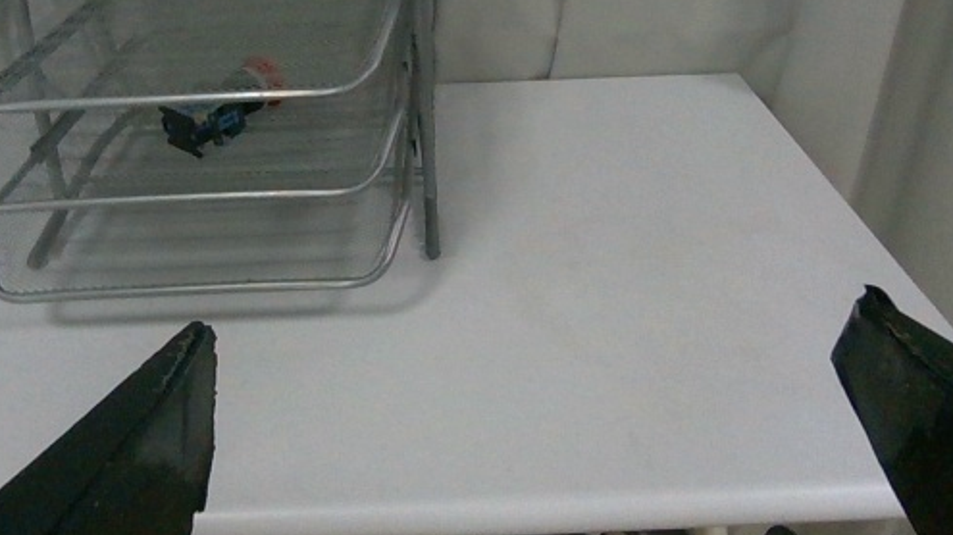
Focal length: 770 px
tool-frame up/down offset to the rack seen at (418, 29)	Down by 12 cm.
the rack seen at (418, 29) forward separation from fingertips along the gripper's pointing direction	42 cm.
